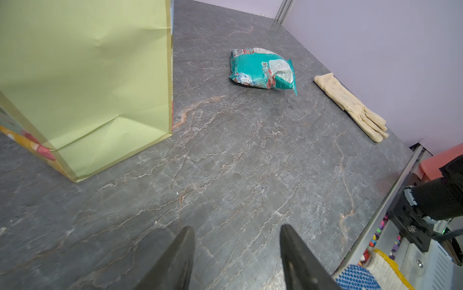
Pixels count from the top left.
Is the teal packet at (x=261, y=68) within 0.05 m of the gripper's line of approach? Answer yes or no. No
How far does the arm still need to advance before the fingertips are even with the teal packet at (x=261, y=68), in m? About 0.318 m
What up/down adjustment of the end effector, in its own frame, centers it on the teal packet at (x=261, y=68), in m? Up: 0.063 m
